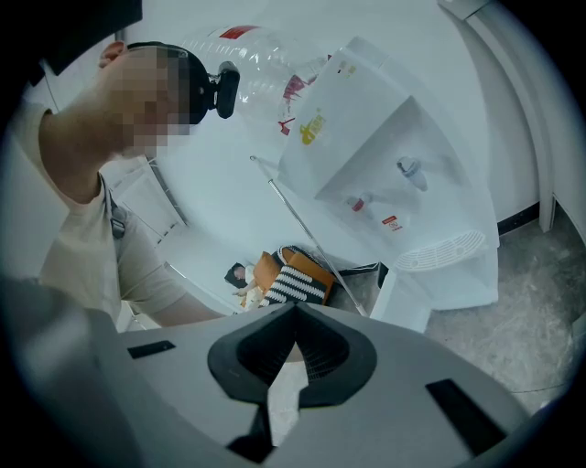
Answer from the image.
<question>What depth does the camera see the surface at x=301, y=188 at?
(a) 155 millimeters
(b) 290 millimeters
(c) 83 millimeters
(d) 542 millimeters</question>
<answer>b</answer>
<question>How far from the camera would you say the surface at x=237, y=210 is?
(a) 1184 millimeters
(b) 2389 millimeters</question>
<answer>a</answer>
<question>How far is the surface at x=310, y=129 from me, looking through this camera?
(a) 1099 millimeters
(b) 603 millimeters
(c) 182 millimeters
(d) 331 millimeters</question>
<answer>c</answer>
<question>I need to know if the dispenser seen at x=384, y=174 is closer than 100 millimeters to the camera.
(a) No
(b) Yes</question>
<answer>a</answer>
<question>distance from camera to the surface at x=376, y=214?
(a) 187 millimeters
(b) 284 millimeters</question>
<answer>b</answer>
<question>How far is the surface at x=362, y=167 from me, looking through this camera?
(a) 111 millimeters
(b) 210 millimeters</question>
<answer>b</answer>
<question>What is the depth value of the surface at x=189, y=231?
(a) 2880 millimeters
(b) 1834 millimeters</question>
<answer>a</answer>
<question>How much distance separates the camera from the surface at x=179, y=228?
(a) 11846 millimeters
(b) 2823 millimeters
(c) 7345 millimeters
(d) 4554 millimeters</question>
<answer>b</answer>
